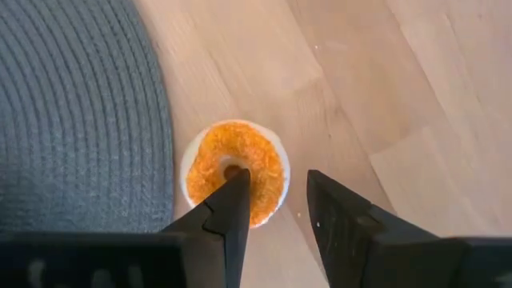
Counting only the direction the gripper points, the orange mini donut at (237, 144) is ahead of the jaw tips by 0.011 meters.
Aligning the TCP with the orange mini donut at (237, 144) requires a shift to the left.
